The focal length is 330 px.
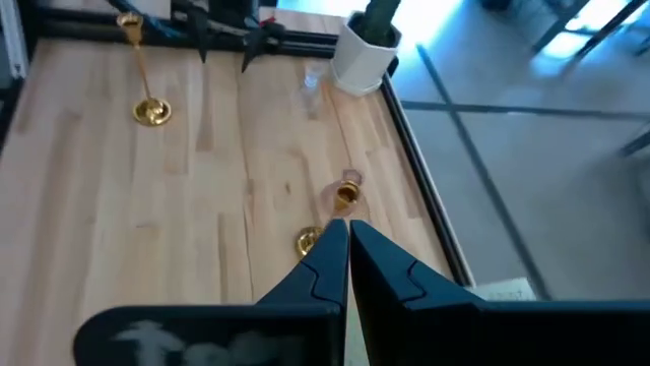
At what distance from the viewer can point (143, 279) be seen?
0.48 m

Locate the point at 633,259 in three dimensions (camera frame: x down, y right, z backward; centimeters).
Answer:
(46.4, 182.3, -193.0)

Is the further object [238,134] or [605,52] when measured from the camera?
[605,52]

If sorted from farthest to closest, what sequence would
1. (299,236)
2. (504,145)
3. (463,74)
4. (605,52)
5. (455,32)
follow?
(605,52), (455,32), (463,74), (504,145), (299,236)

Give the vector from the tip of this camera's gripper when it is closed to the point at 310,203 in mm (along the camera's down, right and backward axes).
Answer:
(24, -34, -501)

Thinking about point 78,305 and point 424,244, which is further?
point 424,244

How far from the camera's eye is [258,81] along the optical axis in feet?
2.41

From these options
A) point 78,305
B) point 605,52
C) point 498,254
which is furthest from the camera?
point 605,52

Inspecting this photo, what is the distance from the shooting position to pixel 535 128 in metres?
2.36

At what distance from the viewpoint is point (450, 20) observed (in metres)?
2.87

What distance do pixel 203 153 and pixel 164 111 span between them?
117 mm

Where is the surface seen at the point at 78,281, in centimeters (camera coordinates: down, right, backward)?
(13.9, -33.9, -45.4)

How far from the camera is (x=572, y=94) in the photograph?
2721 millimetres

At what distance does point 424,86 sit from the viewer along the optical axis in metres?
2.29

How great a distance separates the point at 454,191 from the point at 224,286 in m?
1.63

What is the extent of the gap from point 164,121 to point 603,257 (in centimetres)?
236.1

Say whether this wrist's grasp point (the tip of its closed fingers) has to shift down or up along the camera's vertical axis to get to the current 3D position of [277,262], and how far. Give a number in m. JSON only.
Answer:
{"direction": "down", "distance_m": 0.115}

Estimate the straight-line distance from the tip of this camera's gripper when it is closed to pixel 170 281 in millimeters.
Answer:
461

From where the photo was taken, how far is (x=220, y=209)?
22.09 inches

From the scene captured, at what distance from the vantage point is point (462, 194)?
73.76 inches

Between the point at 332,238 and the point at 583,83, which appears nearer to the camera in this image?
the point at 332,238

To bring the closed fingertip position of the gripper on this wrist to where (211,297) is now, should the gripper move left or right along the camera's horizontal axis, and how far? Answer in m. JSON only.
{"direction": "left", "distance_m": 0.175}

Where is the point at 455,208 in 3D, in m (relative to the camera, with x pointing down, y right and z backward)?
(0.153, 0.724, -1.808)

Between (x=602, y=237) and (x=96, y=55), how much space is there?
8.433 ft

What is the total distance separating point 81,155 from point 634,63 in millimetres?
4520

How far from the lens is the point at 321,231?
0.58m

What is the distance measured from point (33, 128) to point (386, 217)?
0.63 metres
